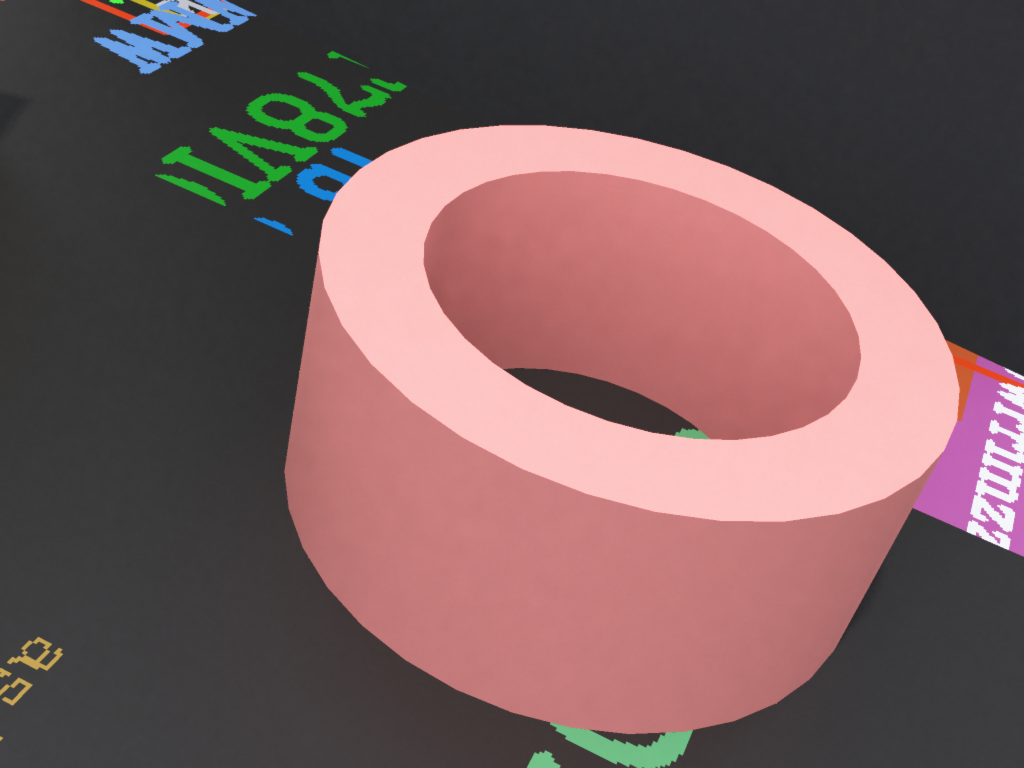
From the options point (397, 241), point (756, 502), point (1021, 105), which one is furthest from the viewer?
point (1021, 105)

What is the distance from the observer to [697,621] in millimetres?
201

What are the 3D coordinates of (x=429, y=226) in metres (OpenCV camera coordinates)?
(-0.014, -0.027, 0.230)

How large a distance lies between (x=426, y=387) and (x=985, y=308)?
0.18m

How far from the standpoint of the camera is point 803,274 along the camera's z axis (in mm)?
250

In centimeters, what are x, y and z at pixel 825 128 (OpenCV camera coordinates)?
(7.5, -6.1, 32.2)

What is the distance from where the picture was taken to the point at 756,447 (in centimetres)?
20.2

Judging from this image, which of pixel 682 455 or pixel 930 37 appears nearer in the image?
pixel 682 455

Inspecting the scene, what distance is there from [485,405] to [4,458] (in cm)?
9.2

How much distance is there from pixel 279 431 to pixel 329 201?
8.4cm

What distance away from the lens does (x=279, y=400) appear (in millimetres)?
261

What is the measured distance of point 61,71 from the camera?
1.117ft

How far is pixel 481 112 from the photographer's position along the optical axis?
368 mm

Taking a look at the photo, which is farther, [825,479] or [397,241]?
[397,241]

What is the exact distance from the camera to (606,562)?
19.3cm

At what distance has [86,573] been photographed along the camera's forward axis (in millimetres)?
218

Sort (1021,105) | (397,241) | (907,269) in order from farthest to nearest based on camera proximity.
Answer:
(907,269)
(1021,105)
(397,241)

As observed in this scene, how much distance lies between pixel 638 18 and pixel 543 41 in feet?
0.09

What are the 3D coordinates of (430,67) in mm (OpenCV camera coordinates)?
(-22, -86, 369)

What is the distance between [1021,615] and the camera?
0.26 m

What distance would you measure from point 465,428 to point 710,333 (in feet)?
0.31

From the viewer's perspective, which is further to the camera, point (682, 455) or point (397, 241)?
point (397, 241)

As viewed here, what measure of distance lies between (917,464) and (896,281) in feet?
0.18
